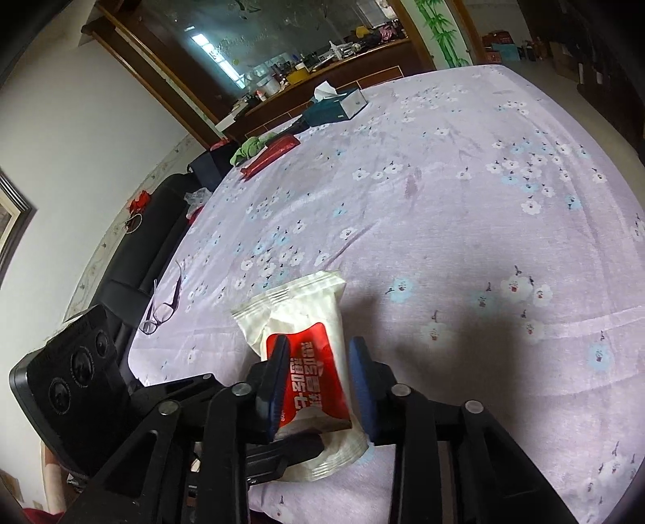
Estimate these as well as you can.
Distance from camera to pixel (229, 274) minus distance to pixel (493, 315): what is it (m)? 0.221 meters
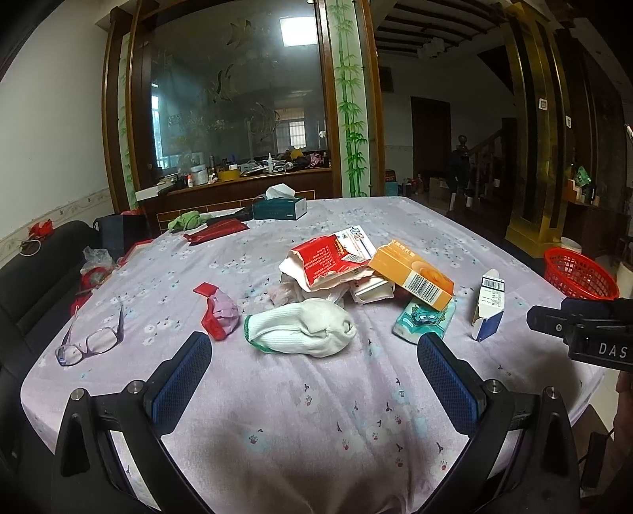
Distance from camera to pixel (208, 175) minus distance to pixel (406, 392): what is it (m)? 1.092 meters
